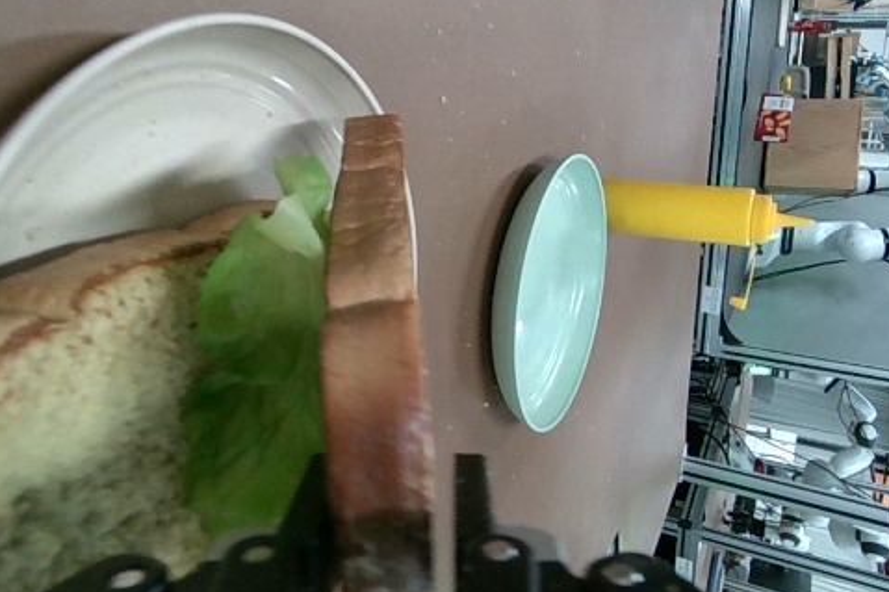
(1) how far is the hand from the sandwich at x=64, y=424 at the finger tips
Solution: 7.5 centimetres
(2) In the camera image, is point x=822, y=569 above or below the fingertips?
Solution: below
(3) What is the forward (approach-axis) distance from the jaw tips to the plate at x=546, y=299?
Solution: 39.5 centimetres
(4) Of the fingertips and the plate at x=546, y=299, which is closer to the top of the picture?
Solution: the plate at x=546, y=299
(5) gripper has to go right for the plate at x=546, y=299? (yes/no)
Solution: yes
